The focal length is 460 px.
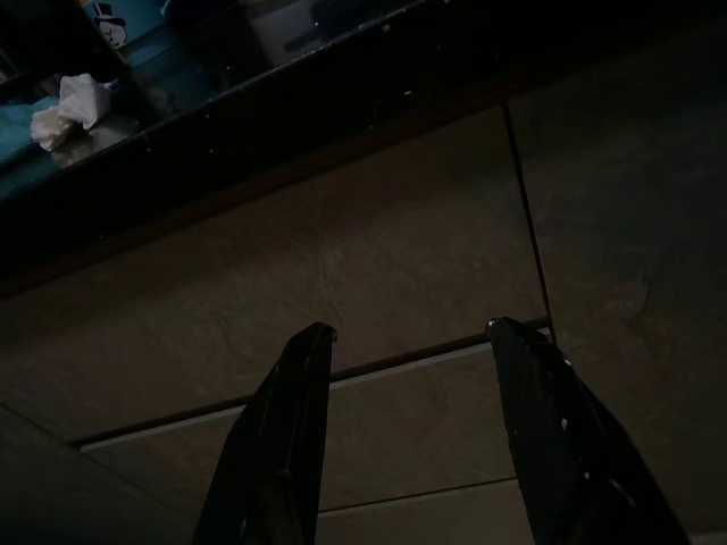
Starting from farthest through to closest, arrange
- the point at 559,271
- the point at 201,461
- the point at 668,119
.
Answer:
the point at 201,461 → the point at 559,271 → the point at 668,119

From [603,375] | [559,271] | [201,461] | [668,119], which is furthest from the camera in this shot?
[201,461]

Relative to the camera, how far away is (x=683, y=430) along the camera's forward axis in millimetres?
449

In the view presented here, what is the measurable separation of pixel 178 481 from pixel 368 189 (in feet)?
1.442

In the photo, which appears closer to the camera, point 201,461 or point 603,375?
point 603,375

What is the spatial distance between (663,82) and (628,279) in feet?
0.458

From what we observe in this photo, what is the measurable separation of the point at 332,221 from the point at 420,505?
41.7cm

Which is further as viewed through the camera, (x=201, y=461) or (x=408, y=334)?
(x=201, y=461)

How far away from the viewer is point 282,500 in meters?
0.065

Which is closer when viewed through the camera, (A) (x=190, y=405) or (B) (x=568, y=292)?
(B) (x=568, y=292)

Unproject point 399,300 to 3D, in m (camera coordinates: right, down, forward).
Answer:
(0.021, 0.023, 0.336)

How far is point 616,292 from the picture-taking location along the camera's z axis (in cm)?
33.0

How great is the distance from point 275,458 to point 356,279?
258mm

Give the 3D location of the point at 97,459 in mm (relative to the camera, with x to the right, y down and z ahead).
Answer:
(-296, 206, 492)

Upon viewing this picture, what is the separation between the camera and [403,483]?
1.695ft

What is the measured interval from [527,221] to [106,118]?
299mm

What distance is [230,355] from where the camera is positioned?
1.237 feet

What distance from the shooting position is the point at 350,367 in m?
0.387

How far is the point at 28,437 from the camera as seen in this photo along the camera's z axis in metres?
0.466

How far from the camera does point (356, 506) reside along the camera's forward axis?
1.837 feet

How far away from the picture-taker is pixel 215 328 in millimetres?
357

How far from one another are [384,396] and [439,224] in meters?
0.188

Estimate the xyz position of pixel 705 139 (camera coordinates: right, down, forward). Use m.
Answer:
(0.187, -0.072, 0.255)
